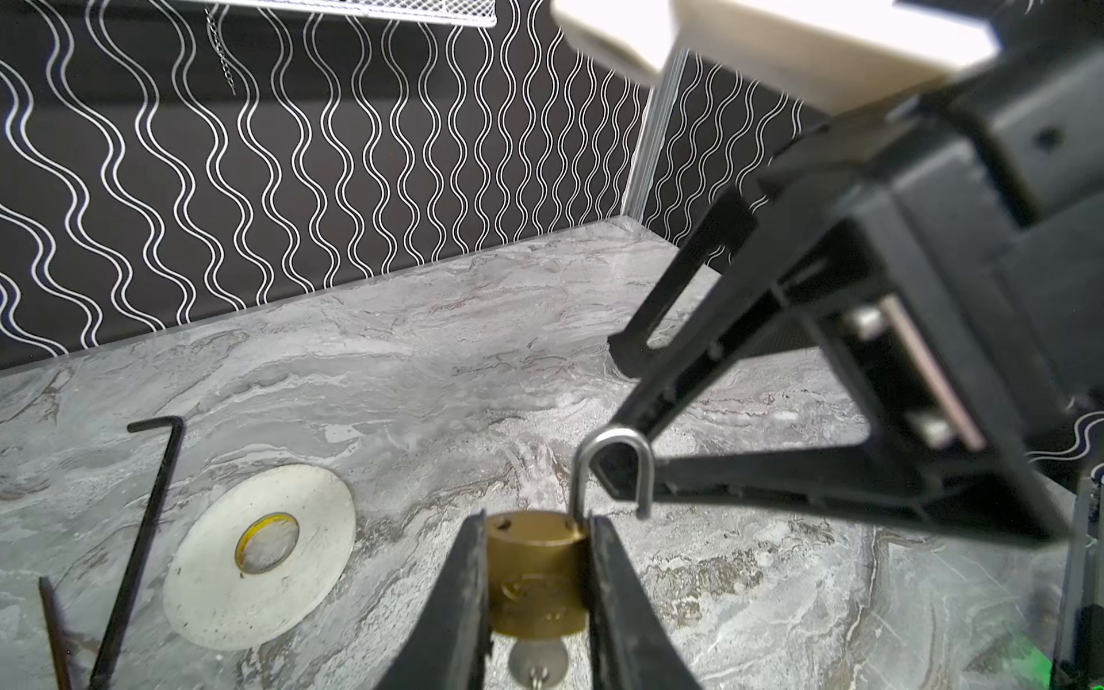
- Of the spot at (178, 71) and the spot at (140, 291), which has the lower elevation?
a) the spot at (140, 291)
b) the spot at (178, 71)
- a
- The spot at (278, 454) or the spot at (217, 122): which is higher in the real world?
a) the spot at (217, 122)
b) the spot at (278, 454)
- a
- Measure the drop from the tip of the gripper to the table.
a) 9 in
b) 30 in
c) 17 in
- a
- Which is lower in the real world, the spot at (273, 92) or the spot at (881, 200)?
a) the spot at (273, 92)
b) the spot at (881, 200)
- a
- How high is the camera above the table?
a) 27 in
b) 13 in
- b
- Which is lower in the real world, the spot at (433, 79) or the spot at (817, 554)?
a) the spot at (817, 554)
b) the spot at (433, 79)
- a
